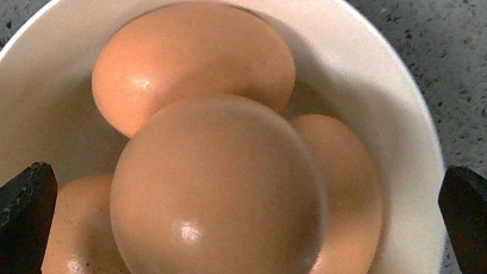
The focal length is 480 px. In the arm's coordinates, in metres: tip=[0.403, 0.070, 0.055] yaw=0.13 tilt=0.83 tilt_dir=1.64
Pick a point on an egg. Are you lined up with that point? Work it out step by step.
Egg: at (220, 203)
Going straight down, the gripper lands at: (239, 178)
Error right in the picture ≈ -0.007 m
Error up in the picture ≈ -0.006 m
Picture right, in the arm's axes = (cos(yaw), sin(yaw)) = (cos(0.13), sin(0.13)) = (0.992, 0.130)
Picture up, in the arm's axes = (-sin(yaw), cos(yaw)) = (-0.130, 0.992)
Move = error right × picture right + error up × picture up = -0.007 × (0.992, 0.130) + (-0.006) × (-0.130, 0.992) = (-0.006, -0.007) m
New position = tip + move = (0.403, 0.070) + (-0.006, -0.007) = (0.397, 0.063) m
Length of the move = √((-0.006)² + (-0.007)²) = 0.009 m
Lined up (within 0.02 m)? 0.009 < 0.02, so yes
